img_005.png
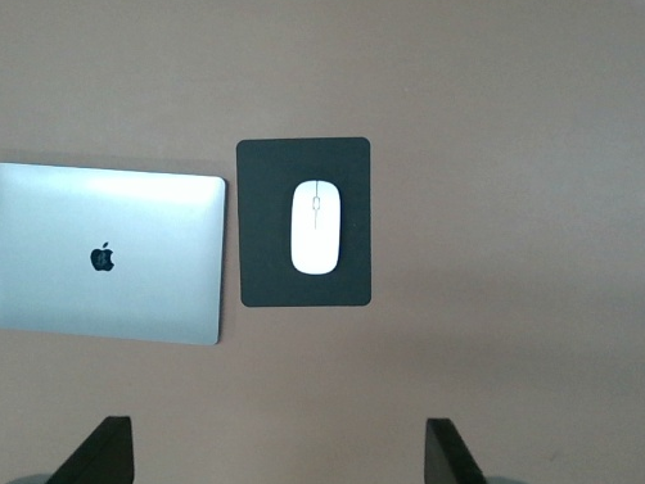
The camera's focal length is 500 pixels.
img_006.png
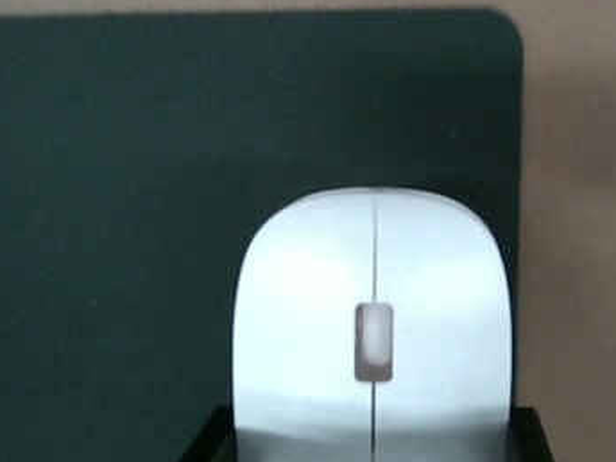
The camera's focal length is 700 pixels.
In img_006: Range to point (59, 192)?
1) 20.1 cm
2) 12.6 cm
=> 1) 20.1 cm
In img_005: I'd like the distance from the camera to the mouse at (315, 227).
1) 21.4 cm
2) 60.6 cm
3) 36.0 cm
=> 2) 60.6 cm
